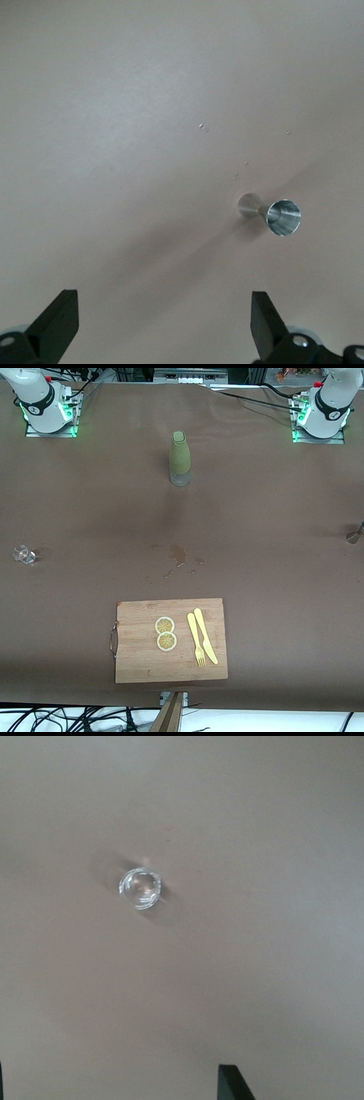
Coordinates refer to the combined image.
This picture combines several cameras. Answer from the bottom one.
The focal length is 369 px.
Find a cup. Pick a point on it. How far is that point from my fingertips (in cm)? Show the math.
Where the fingertips would meet: pixel (113, 1072), depth: about 16.4 cm
Cup: pixel (141, 887), depth: about 48.9 cm
Forward = object depth - fingertip depth = 48.9 - 16.4 = 32.5 cm
Right of the fingertips: about 1.6 cm
Down from the fingertips: about -12.7 cm
Straight-line distance = sqrt(forward^2 + right^2 + down^2) = sqrt(32.5^2 + 1.6^2 + (-12.7)^2) = 34.9 cm
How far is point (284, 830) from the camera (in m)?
0.452
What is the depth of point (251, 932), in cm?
48.9
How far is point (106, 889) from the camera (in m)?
0.497
